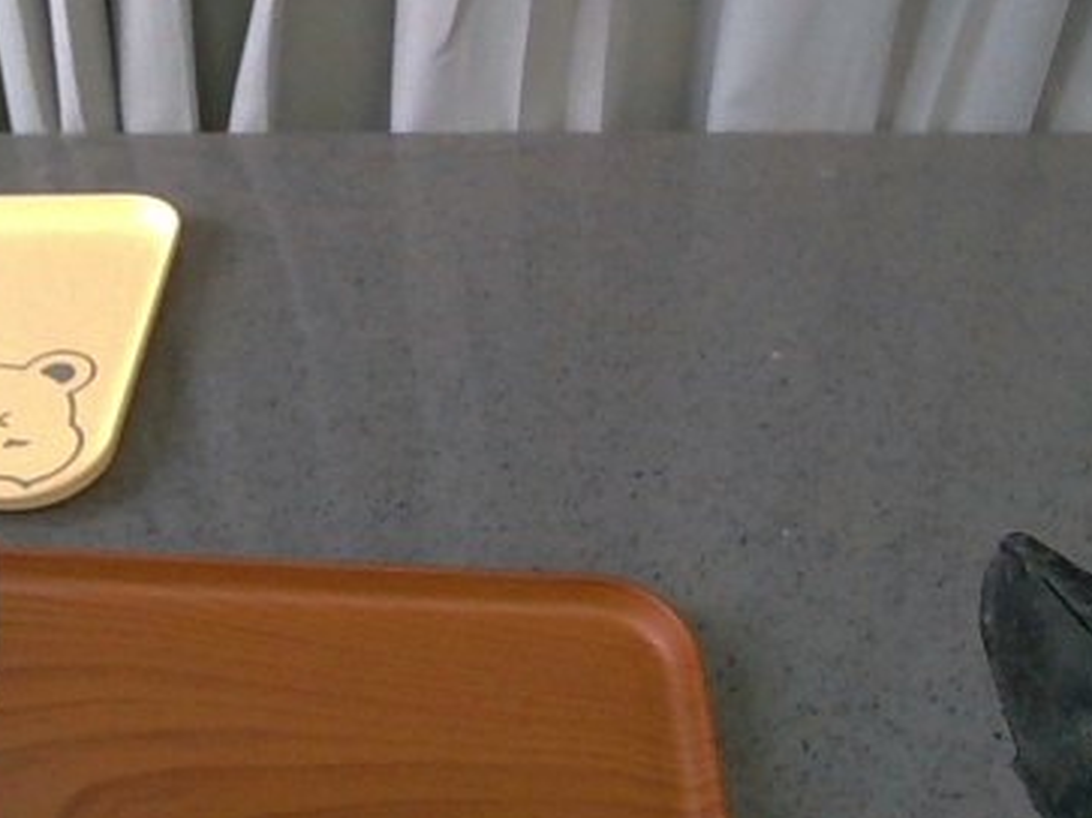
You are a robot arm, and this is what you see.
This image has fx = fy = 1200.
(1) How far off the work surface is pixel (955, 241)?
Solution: 0.0 inches.
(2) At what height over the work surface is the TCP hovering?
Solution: 9.4 inches.
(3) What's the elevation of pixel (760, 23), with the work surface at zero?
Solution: 2.9 inches.
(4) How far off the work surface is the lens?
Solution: 12.4 inches.
